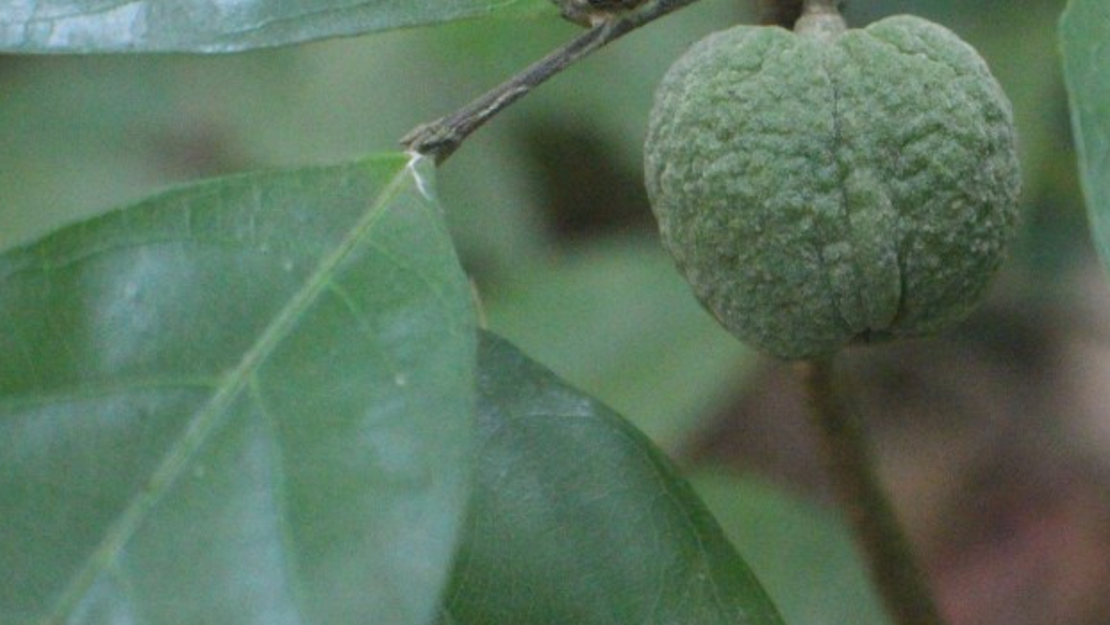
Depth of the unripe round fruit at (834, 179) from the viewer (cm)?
Seen from the camera, the unripe round fruit at (834, 179) lies at a depth of 20.6 cm.
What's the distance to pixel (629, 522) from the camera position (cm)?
From the lens, pixel (629, 522) is about 21.3 cm away.
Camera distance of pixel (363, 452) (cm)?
Judging by eye, pixel (363, 452) is 17.5 cm from the camera.
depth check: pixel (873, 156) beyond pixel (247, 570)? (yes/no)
Yes
